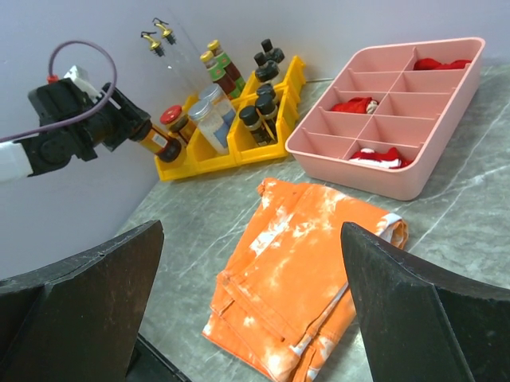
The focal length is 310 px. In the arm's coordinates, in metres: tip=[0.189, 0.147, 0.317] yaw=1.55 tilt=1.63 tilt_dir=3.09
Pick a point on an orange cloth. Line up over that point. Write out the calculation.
Orange cloth: pixel (282, 305)
Spot straight below the gripper: (391, 376)
Error right in the picture ≈ -0.115 m
Error up in the picture ≈ 0.092 m
Picture right, in the arm's axes = (cos(yaw), sin(yaw)) = (cos(1.55), sin(1.55)) = (0.021, 1.000)
Picture up, in the arm's axes = (-sin(yaw), cos(yaw)) = (-1.000, 0.021)
Move = error right * picture right + error up * picture up = -0.115 * (0.021, 1.000) + 0.092 * (-1.000, 0.021) = (-0.094, -0.113) m
New position = tip + move = (0.189, 0.147) + (-0.094, -0.113) = (0.095, 0.034) m
Distance to move = sqrt((-0.094)^2 + (-0.113)^2) = 0.147 m
Lined up already (within 0.02 m)? 0.147 >= 0.02, so no
